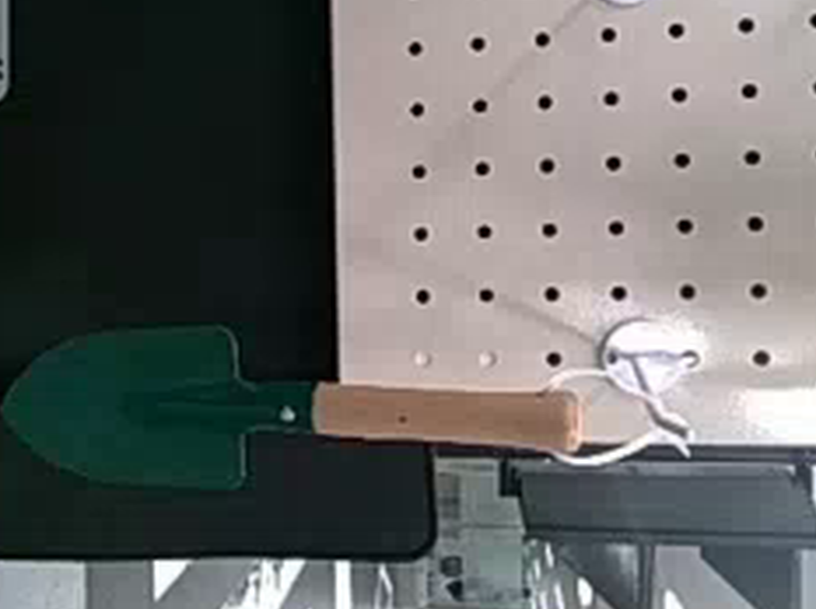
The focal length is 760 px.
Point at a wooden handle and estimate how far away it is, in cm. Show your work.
Position in the image: (523, 421)
Edges: (316, 414), (578, 423)
Apparent span = √((578 − 316)² + (423 − 414)²) = 262 px
Actual span ≈ 8.7 cm
Distance = focal length × actual span ÷ apparent span = 760 × 8.7 ÷ 262 = 25.2 cm
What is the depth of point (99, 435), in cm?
28.7
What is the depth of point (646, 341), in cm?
33.0
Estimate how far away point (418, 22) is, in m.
0.357
